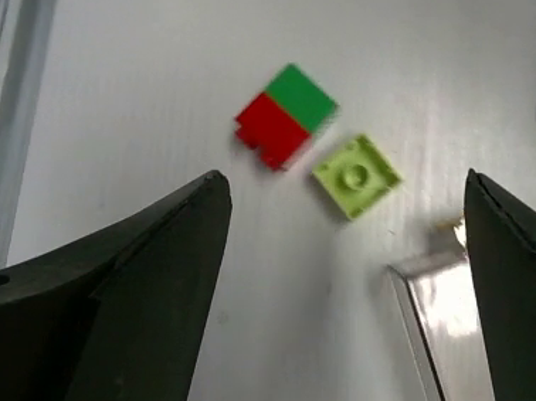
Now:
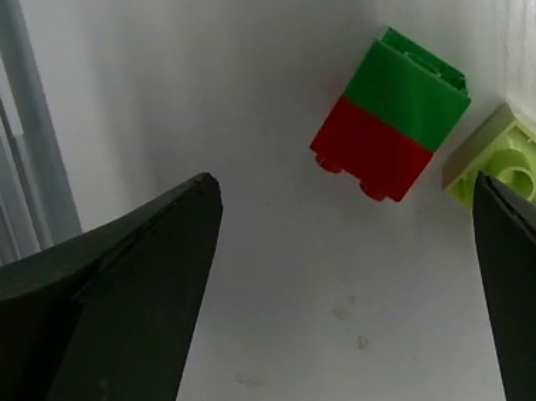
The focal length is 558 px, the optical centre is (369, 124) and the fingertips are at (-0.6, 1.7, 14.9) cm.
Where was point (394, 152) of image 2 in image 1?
[288, 128]
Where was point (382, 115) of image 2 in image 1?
[285, 108]
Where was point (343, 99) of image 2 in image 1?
[264, 94]
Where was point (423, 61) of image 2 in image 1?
[313, 82]
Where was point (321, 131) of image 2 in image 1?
[245, 110]
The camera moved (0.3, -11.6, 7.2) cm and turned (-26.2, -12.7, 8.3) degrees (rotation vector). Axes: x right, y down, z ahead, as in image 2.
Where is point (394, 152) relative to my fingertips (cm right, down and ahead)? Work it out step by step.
Match in image 1: (288, 128)
Lens distortion: small
Without the rotation = (288, 128) rotated by (26.2, 12.7, -8.3) degrees = (394, -141)
Disparity in y = -141 - 152 = -293 px
Pixels from centre = -141 - 124 = -265 px
Depth = (focal length × move down - pixels from centre × move ahead) / disparity = (558 × (-11.6) - (-265) × 7.2) / (-293) = (-6472.8 - (-1908)) / (-293) = -4564.8 / (-293) = 15.6 cm
Right of the camera = (x - centre x) × depth / focal length = (394 - 369) × 15.6 / 558 = 0.7 cm
Down from the camera = (y - centre y) × depth / focal length = (152 - 124) × 15.6 / 558 = 0.8 cm
Offset = (right, down, depth) - fingertips = (0.7, 0.8, 15.6) - (-0.6, 1.7, 14.9) = (1.3, -0.9, 0.7) cm
Between the fingers? maybe
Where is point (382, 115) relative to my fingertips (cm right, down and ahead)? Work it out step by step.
Match in image 1: (285, 108)
Lens distortion: small
Without the rotation = (285, 108) rotated by (26.2, 12.7, -8.3) degrees = (387, -164)
Disparity in y = -164 - 115 = -279 px
Pixels from centre = -164 - 124 = -288 px
Depth = (focal length × move down - pixels from centre × move ahead) / disparity = (558 × (-11.6) - (-288) × 7.2) / (-279) = (-6472.8 - (-2073.6)) / (-279) = -4399.2 / (-279) = 15.8 cm
Right of the camera = (x - centre x) × depth / focal length = (382 - 369) × 15.8 / 558 = 0.4 cm
Down from the camera = (y - centre y) × depth / focal length = (115 - 124) × 15.8 / 558 = -0.3 cm
Offset = (right, down, depth) - fingertips = (0.4, -0.3, 15.8) - (-0.6, 1.7, 14.9) = (1.0, -2.0, 0.9) cm
Between the fingers? no
